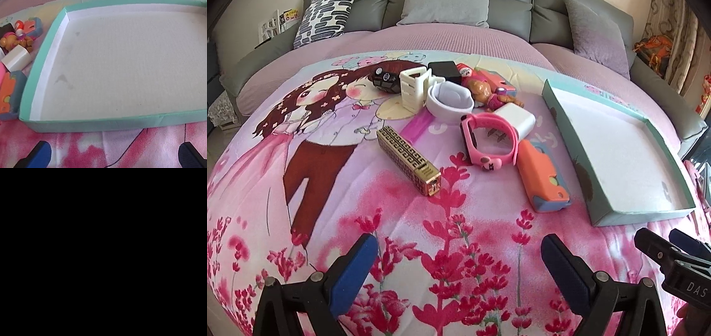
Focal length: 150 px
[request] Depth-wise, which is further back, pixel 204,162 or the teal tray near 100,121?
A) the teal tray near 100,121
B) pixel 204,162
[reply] A
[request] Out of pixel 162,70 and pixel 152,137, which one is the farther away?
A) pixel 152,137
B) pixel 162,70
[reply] B
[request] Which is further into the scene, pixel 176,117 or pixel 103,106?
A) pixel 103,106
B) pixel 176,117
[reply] A
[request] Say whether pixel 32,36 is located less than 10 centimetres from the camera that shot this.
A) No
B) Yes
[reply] A
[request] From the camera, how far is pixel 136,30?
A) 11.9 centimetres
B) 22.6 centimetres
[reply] B
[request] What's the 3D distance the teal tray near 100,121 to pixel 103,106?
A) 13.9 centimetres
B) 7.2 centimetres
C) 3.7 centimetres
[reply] C
